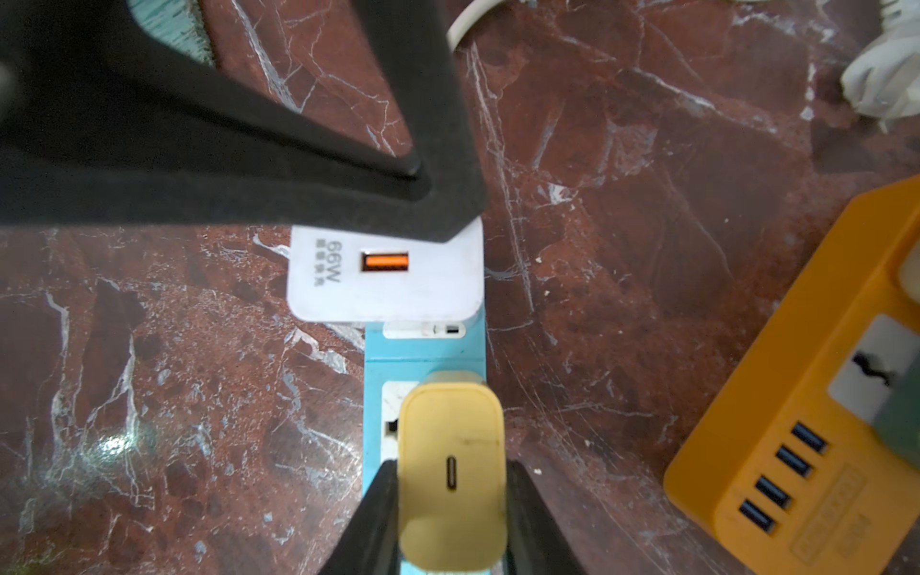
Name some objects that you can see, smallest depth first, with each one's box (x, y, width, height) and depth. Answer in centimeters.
white USB charger: [288, 218, 196, 104], 8.2 cm
blue power strip: [362, 309, 124, 266], 12.4 cm

